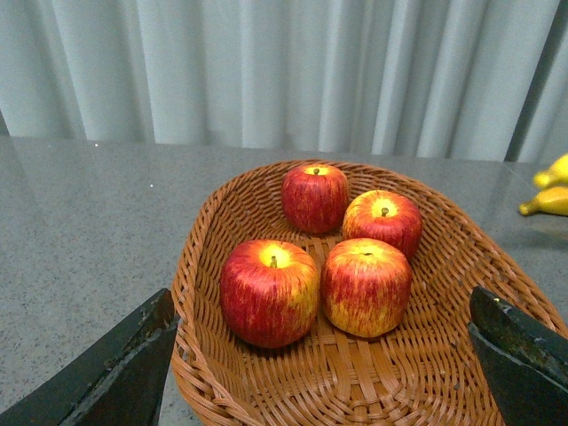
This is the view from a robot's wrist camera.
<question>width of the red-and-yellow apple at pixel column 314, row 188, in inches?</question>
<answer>Close to 2.6 inches.</answer>
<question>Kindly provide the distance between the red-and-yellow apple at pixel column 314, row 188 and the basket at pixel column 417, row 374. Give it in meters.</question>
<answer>That's roughly 0.180 meters.</answer>
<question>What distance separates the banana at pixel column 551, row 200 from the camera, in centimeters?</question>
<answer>Looks like 45.8 centimeters.</answer>
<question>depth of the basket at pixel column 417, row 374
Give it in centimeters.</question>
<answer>23.5 centimeters.</answer>
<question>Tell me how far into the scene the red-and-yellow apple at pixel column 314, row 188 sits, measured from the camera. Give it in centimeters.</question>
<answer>About 34.0 centimeters from the camera.</answer>
